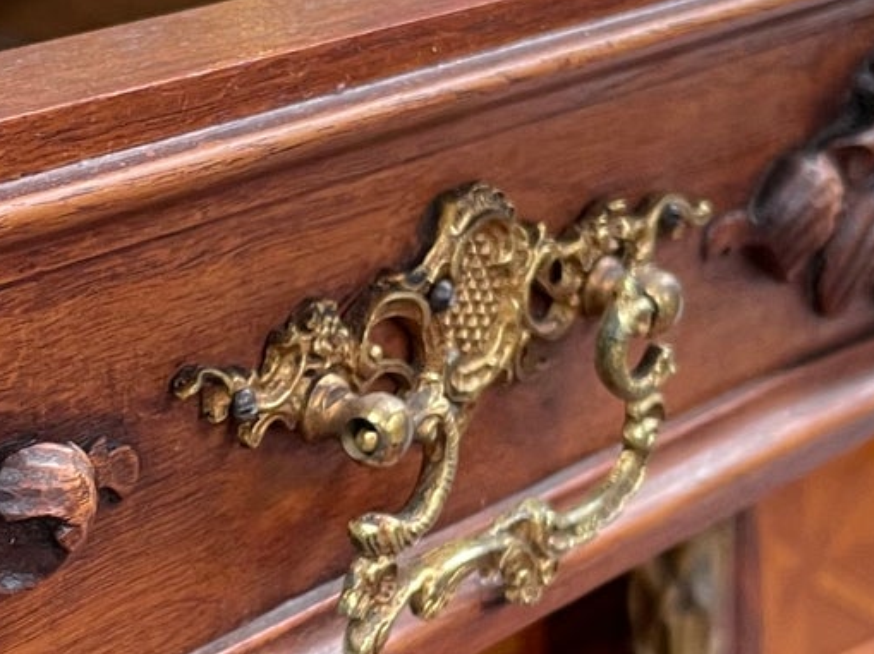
Q1. Depth reading at the brass ornament near (452, 369)?
A1. Estimated at 63.2 centimeters.

